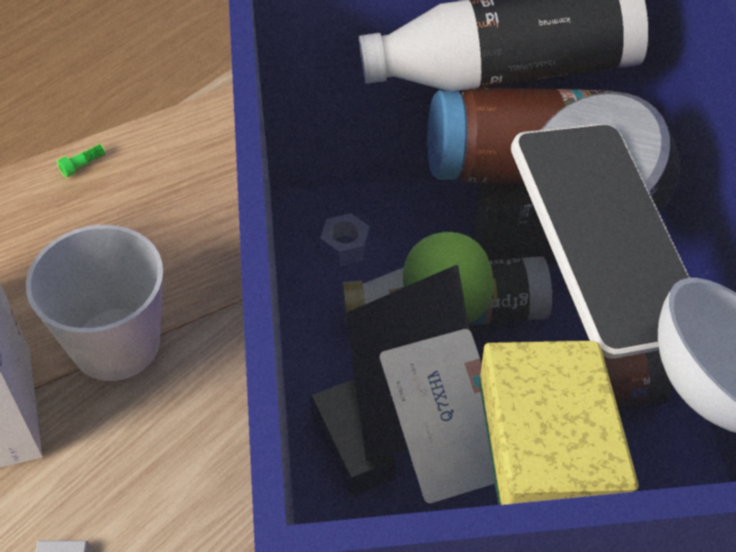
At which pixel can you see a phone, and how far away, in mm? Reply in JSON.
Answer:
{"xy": [602, 232], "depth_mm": 579}

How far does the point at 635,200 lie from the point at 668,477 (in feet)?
0.630

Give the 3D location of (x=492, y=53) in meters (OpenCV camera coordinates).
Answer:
(0.077, -0.136, 0.659)

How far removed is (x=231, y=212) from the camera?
0.810 m

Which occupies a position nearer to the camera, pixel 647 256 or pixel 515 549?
pixel 515 549

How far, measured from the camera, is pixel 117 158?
84.3 cm

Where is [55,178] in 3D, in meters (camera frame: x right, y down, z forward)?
(-0.242, -0.076, 0.830)

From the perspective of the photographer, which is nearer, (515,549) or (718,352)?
(515,549)

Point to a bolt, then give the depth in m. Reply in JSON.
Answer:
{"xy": [79, 160], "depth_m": 0.827}

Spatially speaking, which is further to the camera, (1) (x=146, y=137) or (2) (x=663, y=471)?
(1) (x=146, y=137)

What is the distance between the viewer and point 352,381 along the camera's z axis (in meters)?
0.688

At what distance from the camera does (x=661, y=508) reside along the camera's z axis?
429 millimetres

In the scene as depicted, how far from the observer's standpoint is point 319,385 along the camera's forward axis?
0.716 m

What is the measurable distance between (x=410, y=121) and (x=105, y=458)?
0.317 meters

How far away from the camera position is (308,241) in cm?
79.0

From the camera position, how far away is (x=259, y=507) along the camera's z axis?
16.84 inches

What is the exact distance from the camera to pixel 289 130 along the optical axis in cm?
77.3

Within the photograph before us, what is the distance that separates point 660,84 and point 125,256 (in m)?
0.383

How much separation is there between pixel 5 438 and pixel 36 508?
4.9 cm
